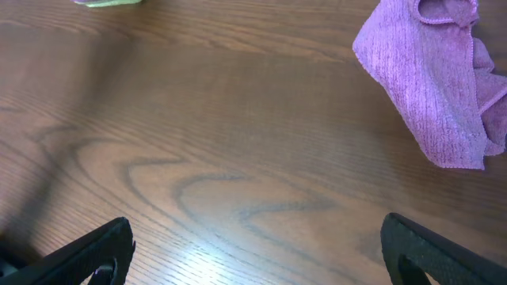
Operator: the purple cloth at 420,52 relative to the jaws, all three axes please
Use metres. Roughly is fine.
Robot: It needs 0.16 meters to the right, 0.05 meters up and 0.19 meters forward.
